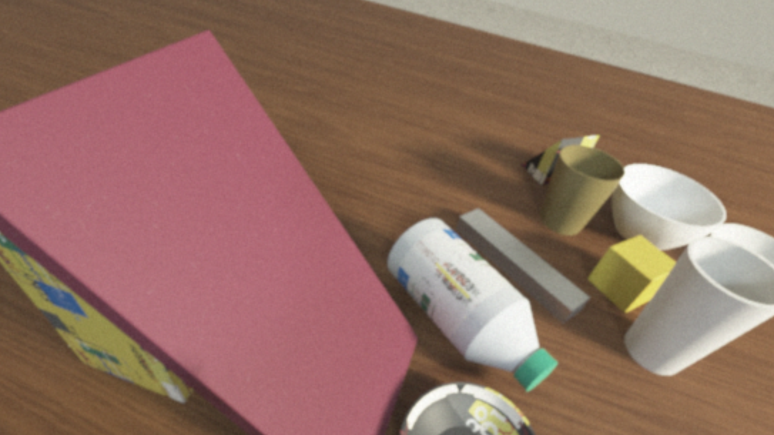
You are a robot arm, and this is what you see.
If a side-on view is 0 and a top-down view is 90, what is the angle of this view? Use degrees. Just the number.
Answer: 40
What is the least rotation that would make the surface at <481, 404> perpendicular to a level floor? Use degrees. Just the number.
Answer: 47
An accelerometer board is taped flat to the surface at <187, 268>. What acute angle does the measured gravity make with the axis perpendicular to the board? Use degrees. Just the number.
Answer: 53
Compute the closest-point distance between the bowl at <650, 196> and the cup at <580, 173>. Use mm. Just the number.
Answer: 14
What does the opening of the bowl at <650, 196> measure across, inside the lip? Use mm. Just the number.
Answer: 110
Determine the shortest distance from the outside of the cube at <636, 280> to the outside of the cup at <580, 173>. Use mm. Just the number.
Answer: 50
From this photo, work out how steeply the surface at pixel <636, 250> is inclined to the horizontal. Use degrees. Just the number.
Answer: 0
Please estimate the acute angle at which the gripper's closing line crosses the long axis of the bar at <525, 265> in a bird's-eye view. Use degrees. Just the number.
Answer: 52
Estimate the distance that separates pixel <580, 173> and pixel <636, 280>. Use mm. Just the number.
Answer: 115
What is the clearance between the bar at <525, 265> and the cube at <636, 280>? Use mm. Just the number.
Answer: 38
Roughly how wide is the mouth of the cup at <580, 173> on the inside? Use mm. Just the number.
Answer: 65
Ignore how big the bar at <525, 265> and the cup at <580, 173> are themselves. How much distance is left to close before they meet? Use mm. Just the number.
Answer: 68
